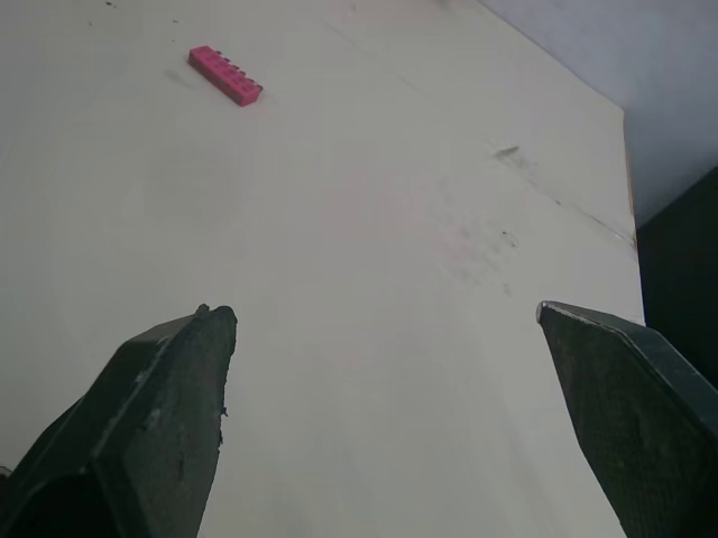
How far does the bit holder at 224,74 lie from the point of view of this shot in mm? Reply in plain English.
Looks like 262 mm.

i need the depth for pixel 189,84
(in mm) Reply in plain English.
It's 251 mm away.

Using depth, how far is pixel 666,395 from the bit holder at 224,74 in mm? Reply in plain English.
Looks like 272 mm.

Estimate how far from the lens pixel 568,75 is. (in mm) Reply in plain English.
641 mm or so.

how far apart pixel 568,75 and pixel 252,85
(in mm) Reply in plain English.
Just about 558 mm.

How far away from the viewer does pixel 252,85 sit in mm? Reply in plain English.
Approximately 267 mm.

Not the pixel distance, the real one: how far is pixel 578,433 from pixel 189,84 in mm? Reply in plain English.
~258 mm

